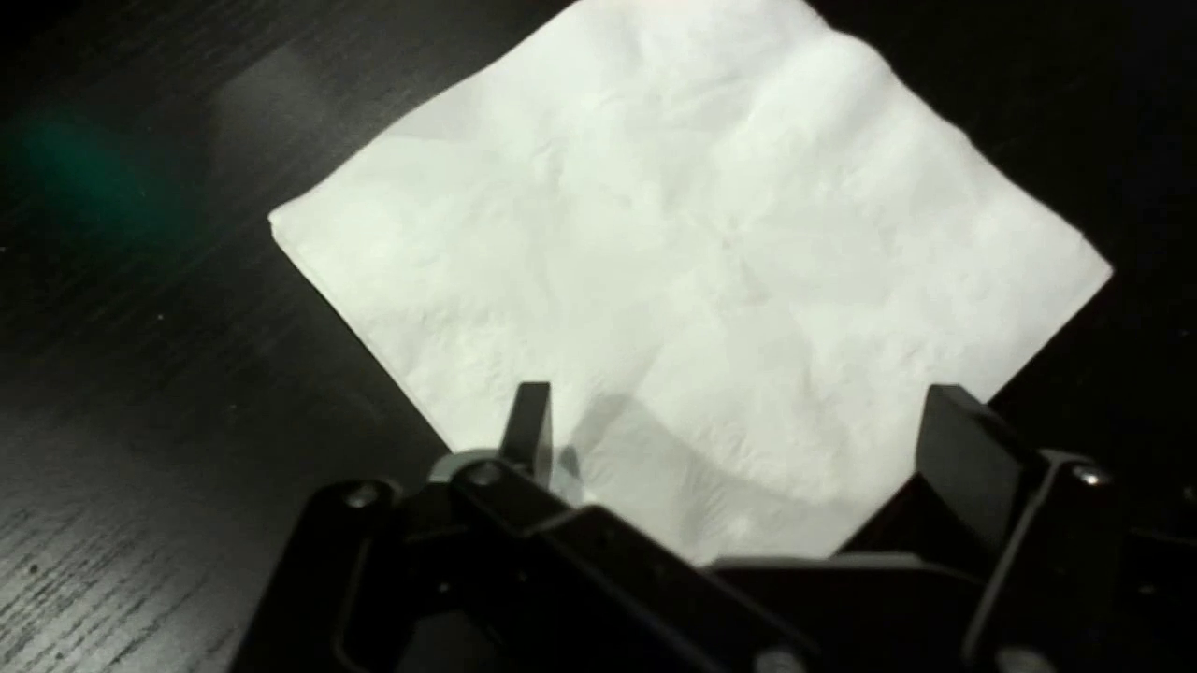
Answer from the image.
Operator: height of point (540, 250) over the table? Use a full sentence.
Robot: Relative to the table, the height of point (540, 250) is 0 mm.
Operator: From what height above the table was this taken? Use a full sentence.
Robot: The camera is 174 mm above the table.
